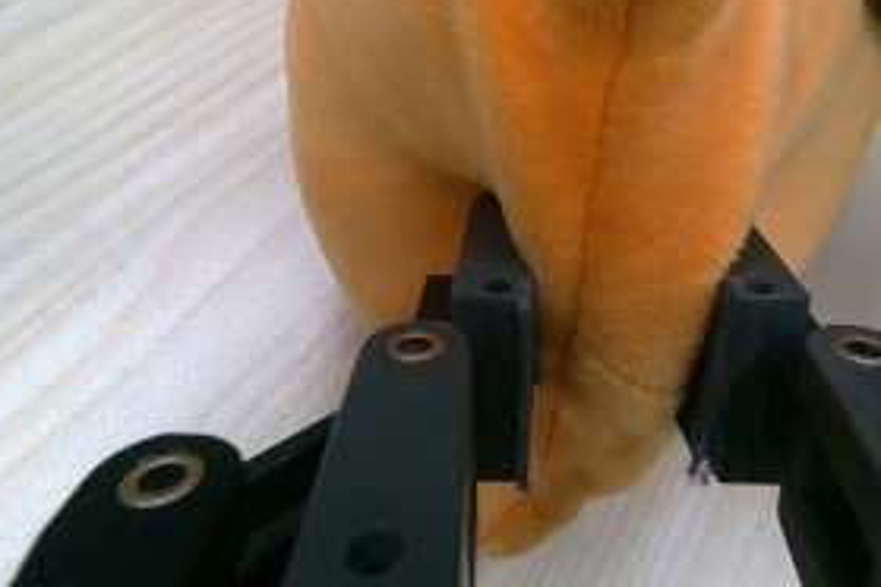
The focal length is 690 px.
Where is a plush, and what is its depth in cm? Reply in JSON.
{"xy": [588, 42], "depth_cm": 7.0}
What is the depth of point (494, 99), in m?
0.07
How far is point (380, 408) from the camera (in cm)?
6.2
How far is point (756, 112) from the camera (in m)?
0.07
